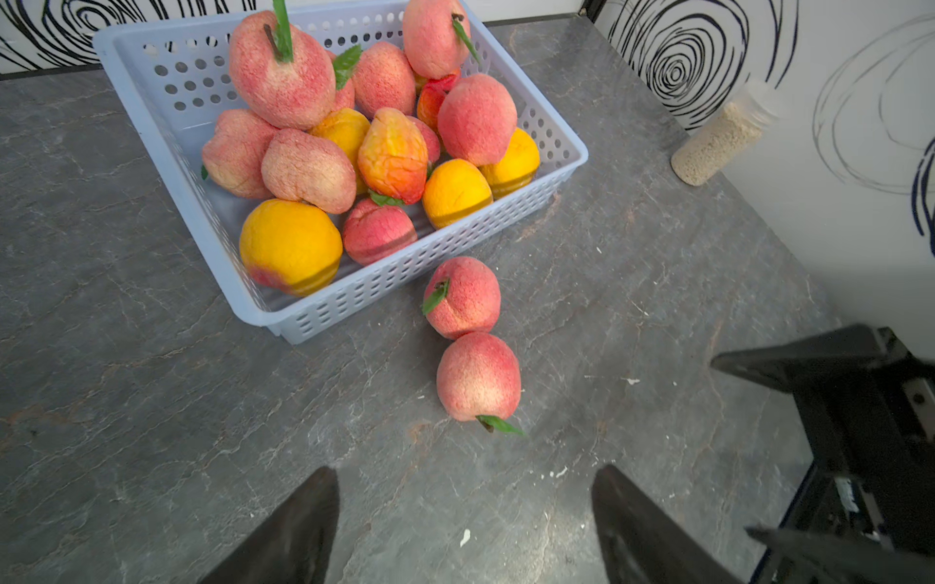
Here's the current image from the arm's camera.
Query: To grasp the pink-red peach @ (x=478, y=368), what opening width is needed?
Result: About 6.3 cm, judging by the image.
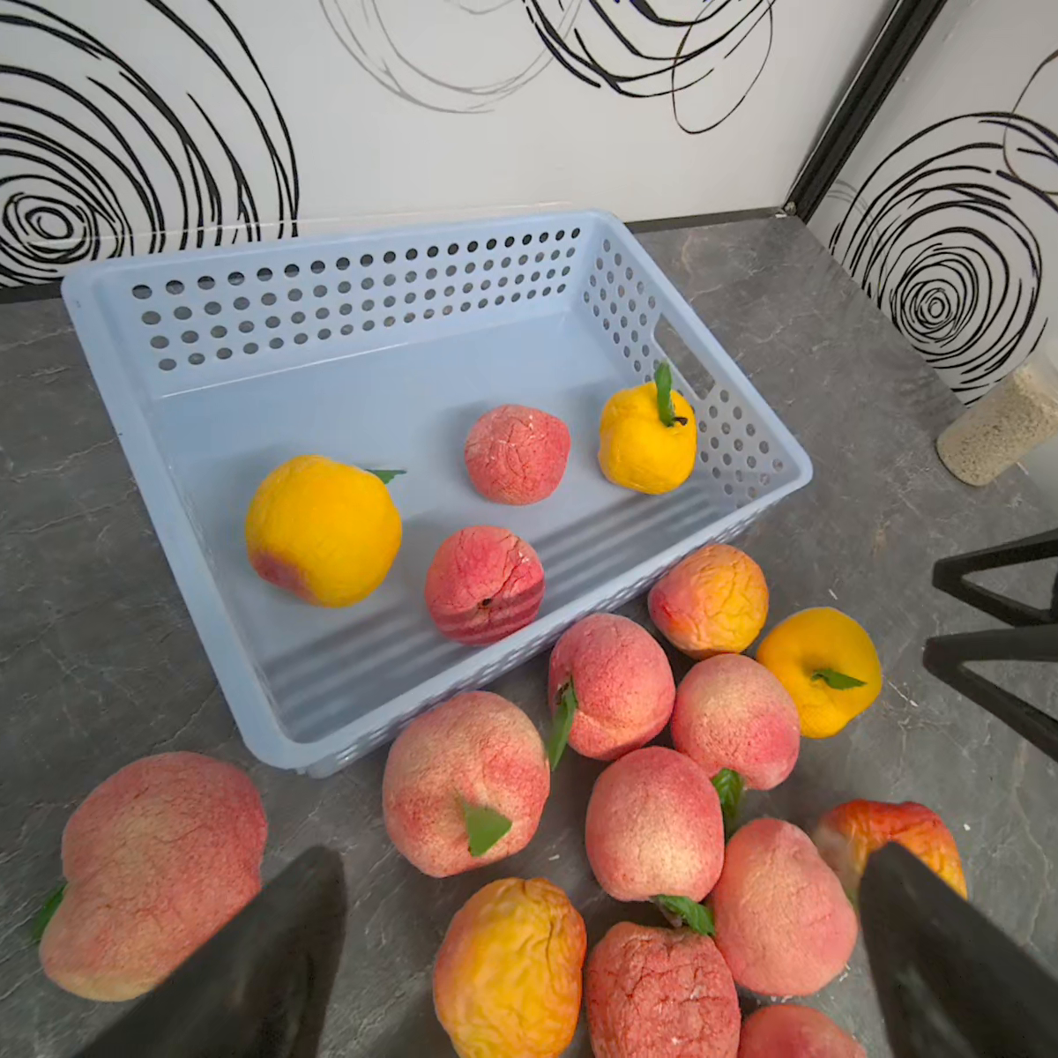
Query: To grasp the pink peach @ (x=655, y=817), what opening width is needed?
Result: About 6.3 cm, judging by the image.
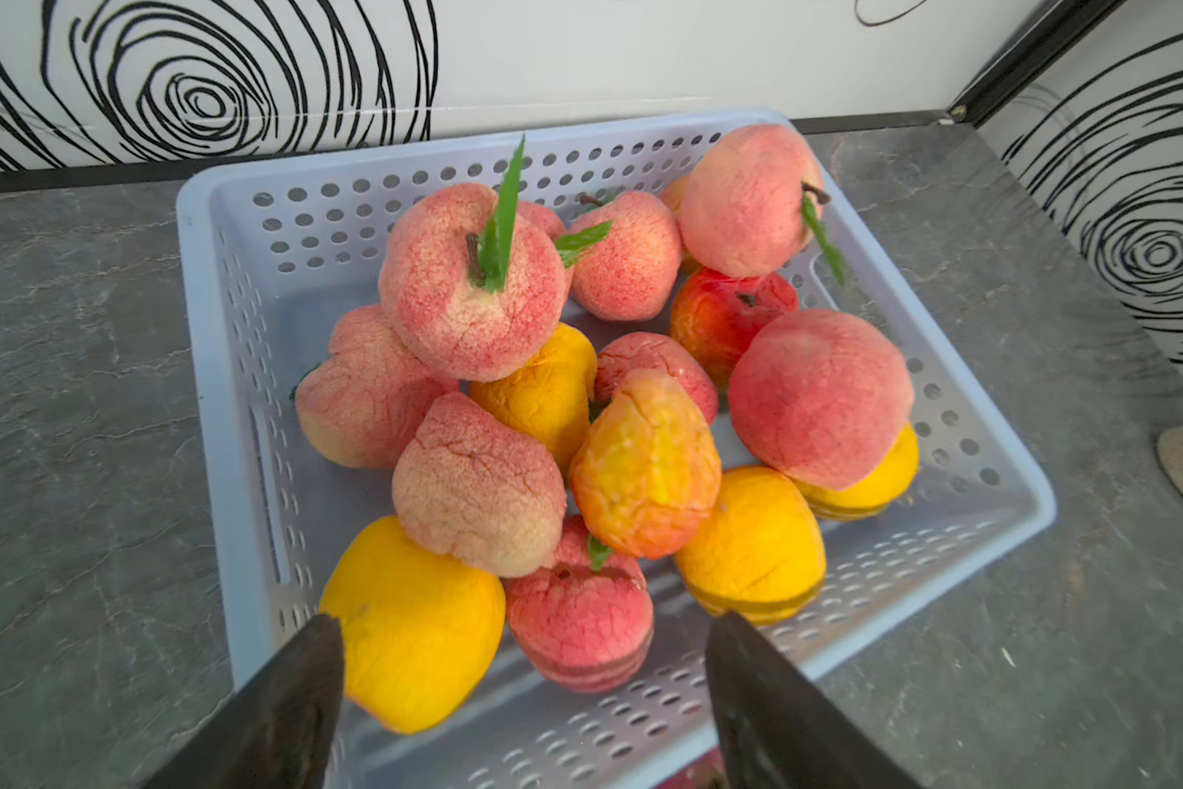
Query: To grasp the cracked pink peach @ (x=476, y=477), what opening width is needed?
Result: About 6.2 cm, judging by the image.
